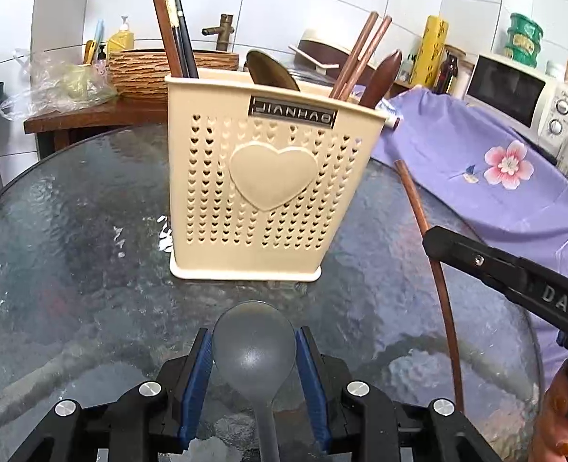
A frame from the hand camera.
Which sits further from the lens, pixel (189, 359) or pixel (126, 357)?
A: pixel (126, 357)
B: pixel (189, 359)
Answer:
A
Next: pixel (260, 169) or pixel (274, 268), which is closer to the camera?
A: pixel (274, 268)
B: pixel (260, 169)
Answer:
B
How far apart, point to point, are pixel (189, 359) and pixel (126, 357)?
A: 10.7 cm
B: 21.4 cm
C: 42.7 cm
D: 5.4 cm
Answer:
A
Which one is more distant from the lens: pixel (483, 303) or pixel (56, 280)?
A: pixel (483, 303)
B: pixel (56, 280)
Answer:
A
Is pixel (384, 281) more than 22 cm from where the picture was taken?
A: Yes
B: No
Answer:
A
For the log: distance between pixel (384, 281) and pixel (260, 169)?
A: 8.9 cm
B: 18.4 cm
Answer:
B
